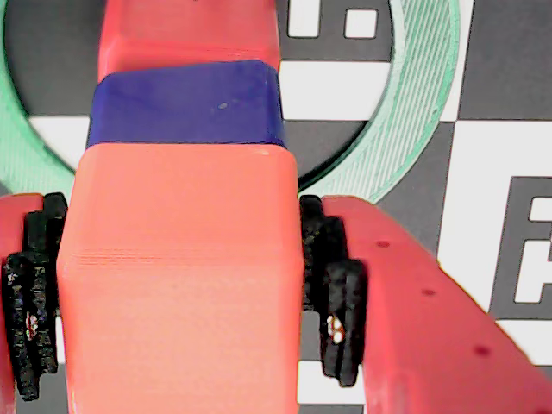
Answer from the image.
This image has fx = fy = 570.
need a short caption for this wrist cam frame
Gripper around an orange block, green ring behind
Camera-to-spot at pixel 479,110 range (mm)? Number only.
107
How far off is the green circle located at 414,128 from whoever took this picture (mm)? Number only.
108
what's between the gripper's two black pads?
an orange block
Please report the distance between the lens and the spot at pixel 376,24. Give it in mm. Number only.
99
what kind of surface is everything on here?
It's a dark grey and white checkered board with marker patterns in the white squares.
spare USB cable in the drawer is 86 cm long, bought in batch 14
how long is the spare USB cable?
86 cm
